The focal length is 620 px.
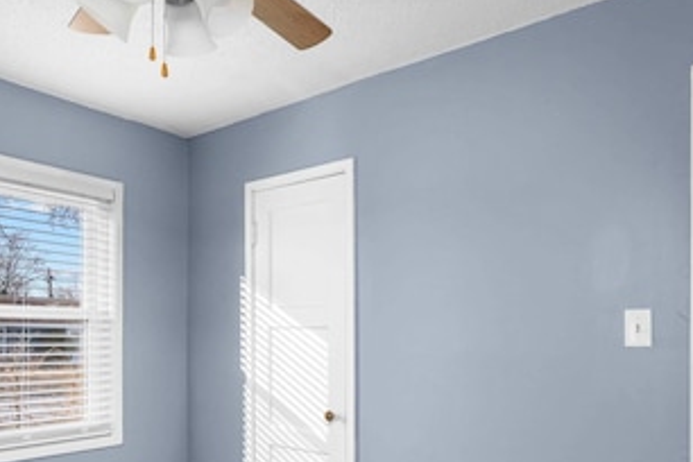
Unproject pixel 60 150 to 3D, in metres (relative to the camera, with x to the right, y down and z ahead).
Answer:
(-1.47, -0.39, 3.34)

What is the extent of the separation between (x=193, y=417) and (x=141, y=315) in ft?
2.31

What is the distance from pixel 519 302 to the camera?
97.2 inches

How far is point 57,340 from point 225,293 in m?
0.92

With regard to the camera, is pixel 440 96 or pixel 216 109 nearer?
pixel 440 96

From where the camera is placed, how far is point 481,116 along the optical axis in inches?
106

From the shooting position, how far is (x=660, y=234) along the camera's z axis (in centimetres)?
219

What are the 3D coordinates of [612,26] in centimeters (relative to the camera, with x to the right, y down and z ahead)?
(98, -73, 240)

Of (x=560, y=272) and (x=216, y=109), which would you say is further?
(x=216, y=109)

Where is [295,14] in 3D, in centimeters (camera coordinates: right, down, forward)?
(-13, -55, 173)

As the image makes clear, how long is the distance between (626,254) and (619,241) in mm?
57

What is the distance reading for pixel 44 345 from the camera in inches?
124

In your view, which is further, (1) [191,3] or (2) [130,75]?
(2) [130,75]

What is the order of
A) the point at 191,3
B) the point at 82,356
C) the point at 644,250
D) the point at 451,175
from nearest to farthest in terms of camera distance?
the point at 191,3 < the point at 644,250 < the point at 451,175 < the point at 82,356

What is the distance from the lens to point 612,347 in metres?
2.22

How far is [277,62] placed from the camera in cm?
293

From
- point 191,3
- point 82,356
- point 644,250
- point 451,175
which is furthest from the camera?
point 82,356

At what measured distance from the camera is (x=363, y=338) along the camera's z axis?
2.95 metres

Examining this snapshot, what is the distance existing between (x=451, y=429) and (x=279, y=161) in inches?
67.0

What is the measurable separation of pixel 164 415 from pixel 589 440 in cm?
244

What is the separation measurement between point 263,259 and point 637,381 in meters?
2.04

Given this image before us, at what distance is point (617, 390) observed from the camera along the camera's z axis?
218cm

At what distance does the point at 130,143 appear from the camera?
3.67m
